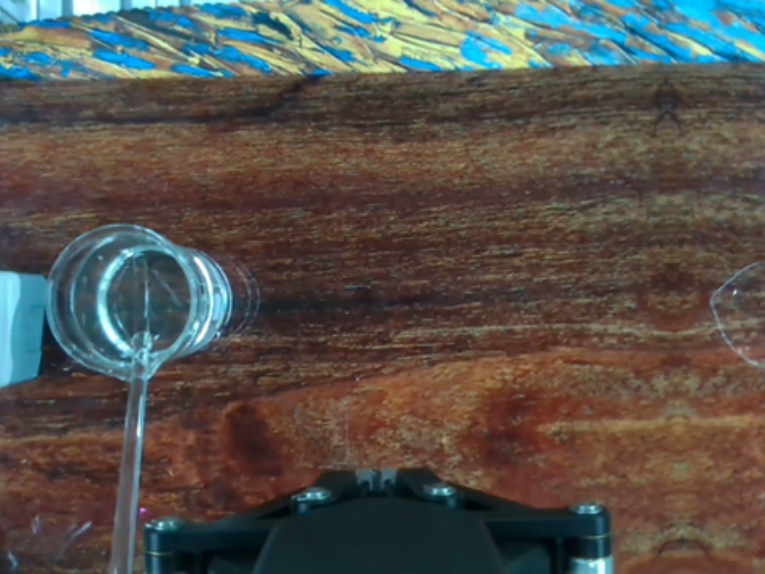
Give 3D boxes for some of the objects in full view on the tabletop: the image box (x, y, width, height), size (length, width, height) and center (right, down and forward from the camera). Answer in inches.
clear glass beaker: [48, 225, 207, 154], [3.5, 3.1, 3.8], [-5.4, 0.4, 17.3] in

